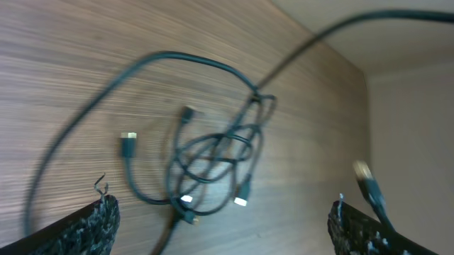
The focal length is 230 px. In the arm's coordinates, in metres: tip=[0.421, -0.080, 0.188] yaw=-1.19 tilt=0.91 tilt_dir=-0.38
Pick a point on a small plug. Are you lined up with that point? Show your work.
Small plug: pixel (128, 137)
Where the gripper would land if it went straight down: (99, 178)
Offset right in the picture ≈ 0.026 m
Offset up in the picture ≈ 0.047 m
Picture right, in the arm's axes = (cos(yaw), sin(yaw)) = (cos(-1.19), sin(-1.19)) = (0.372, -0.928)
Picture up, in the arm's axes = (-sin(yaw), cos(yaw)) = (0.928, 0.372)
Move = offset right × picture right + offset up × picture up = 0.026 × (0.372, -0.928) + 0.047 × (0.928, 0.372) = (0.053, -0.007) m
Goal = tip + move = (0.421, -0.080) + (0.053, -0.007) = (0.474, -0.087) m
Length of the move = √(0.053² + (-0.007)²) = 0.053 m
Lined up (within 0.02 m)? 0.053 ≥ 0.02, so no
